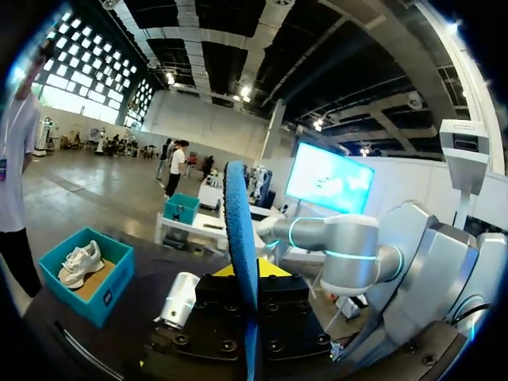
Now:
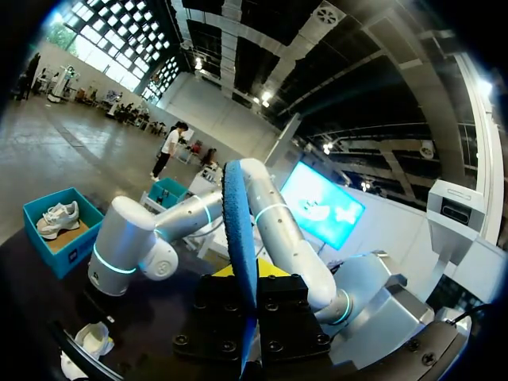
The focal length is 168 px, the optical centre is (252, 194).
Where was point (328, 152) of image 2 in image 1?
[319, 128]
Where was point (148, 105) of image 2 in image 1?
[133, 133]
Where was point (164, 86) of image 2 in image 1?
[143, 110]
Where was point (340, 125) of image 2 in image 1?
[324, 99]
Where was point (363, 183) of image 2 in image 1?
[361, 150]
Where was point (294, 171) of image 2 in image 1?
[299, 154]
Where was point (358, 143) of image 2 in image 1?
[346, 112]
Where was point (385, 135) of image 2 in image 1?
[370, 97]
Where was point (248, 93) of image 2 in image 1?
[227, 93]
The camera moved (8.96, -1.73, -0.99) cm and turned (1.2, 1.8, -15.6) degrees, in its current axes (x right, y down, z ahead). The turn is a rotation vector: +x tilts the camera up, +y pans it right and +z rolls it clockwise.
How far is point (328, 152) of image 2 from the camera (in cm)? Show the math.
In image 1: (319, 128)
Lens distortion: too large to triangulate
Depth ≈ 695.1 cm
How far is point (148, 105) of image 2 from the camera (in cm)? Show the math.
In image 1: (133, 133)
Lens distortion: too large to triangulate
Depth ≈ 657.7 cm
